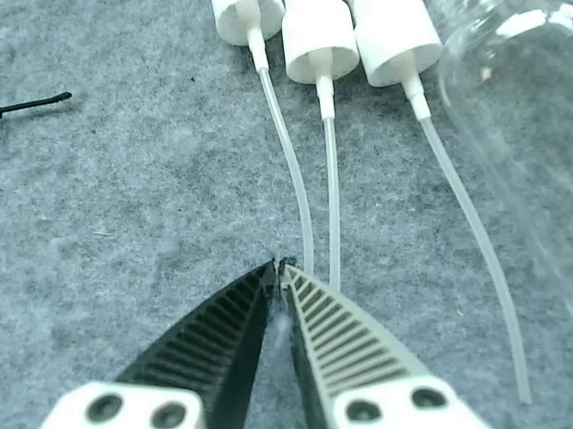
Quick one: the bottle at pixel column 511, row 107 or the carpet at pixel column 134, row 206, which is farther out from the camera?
the carpet

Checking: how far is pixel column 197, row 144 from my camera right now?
14.5 cm

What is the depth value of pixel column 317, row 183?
13.7 cm

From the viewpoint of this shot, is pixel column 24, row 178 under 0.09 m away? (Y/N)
N

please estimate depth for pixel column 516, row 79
12.7 cm

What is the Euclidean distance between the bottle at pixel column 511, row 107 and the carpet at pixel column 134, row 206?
13.1 cm

